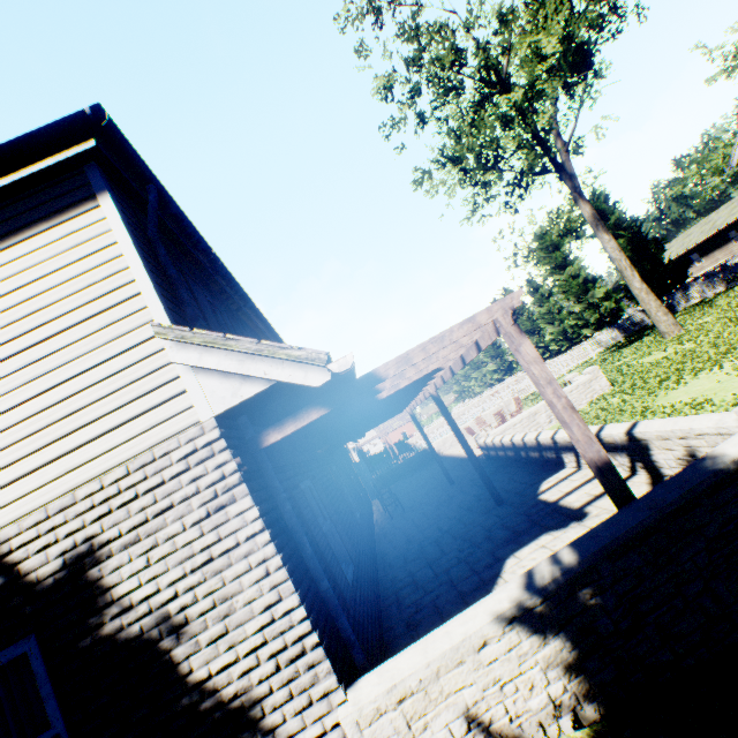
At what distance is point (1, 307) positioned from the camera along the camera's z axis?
3.77m

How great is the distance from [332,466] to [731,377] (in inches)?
399

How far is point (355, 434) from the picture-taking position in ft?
35.7

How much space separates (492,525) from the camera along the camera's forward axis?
7.31 meters

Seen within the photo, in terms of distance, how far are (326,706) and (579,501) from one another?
5.07 meters

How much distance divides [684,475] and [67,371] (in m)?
6.02

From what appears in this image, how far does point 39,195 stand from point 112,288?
145cm

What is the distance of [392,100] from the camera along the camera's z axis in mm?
16562

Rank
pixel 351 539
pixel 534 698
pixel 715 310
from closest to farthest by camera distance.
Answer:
pixel 534 698 < pixel 351 539 < pixel 715 310

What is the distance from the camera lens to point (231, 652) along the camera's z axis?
10.3 ft

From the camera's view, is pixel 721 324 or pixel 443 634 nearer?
pixel 443 634

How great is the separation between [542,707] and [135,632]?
3449 mm

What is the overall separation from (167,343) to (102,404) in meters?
0.86

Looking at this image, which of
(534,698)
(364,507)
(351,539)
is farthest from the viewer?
(364,507)

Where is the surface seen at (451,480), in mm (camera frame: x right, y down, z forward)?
(2872, 3876, 12852)

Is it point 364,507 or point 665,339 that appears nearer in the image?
point 364,507

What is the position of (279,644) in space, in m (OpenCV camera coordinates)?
(-0.76, 2.34, 3.14)

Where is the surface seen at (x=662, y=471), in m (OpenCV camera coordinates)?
(4.31, 1.50, 5.42)

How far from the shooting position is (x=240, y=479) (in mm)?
3426

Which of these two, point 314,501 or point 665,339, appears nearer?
point 314,501

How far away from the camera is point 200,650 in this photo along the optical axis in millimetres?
3127

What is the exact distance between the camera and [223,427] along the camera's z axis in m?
3.64

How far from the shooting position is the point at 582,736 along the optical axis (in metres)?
2.92
